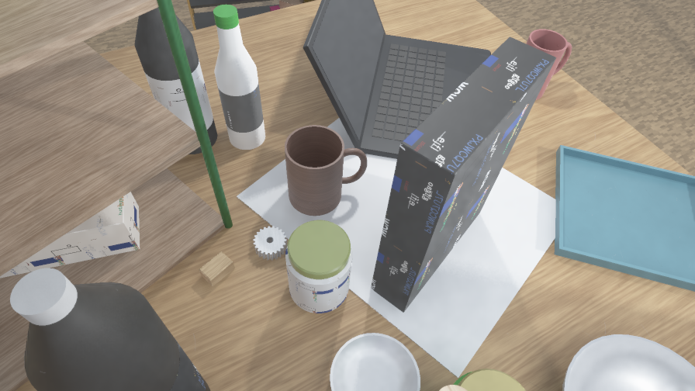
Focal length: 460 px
Question: The point at (135,194) vs the box at (454,167): is the first one nearer the camera? Format: JSON
Answer: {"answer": false}

Question: What's the depth of the mug at (321,181) in this frame? In centimetres, please. Format: JSON
Answer: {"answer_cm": 62.2}

Question: How far away from the viewer does the point at (376,94) sit? In centimetres, please. Format: JSON
Answer: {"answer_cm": 83.6}

Question: Depth to the jar at (319,266), please. In centimetres, please. Format: JSON
Answer: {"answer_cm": 51.4}

Question: What's the z-distance of the gear at (270,243) from the camera? In centimetres, please. Format: JSON
Answer: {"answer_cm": 63.6}

Question: How far is the point at (406,299) from me, looking through this camera? In centimetres, please. Format: JSON
Answer: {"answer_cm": 57.0}

Question: Estimate the true distance between the box at (454,167) and the mug at (321,181). In centimetres, please. Format: JSON
Answer: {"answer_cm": 27.3}

